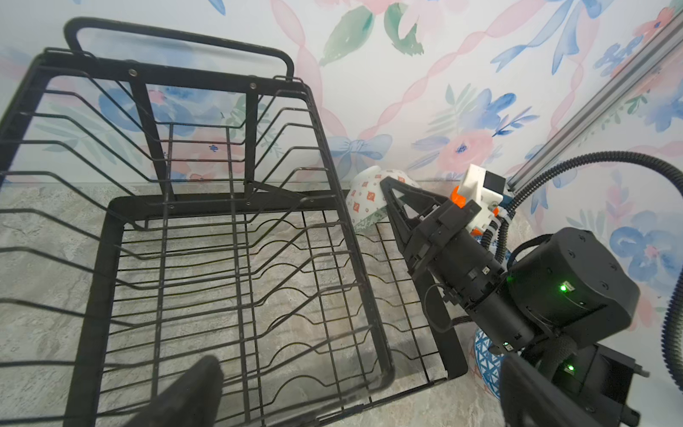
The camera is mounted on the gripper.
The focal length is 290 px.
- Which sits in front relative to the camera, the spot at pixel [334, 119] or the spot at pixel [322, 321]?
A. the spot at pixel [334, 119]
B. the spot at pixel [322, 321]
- B. the spot at pixel [322, 321]
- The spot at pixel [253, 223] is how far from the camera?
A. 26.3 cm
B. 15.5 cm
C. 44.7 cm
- C. 44.7 cm
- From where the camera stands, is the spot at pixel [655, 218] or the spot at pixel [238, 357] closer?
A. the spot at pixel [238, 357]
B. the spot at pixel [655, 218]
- A. the spot at pixel [238, 357]
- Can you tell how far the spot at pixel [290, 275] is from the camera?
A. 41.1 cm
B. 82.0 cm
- A. 41.1 cm
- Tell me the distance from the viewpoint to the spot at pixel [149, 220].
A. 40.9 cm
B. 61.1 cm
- A. 40.9 cm
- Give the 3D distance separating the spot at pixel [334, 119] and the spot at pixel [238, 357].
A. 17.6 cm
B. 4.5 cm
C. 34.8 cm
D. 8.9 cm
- C. 34.8 cm
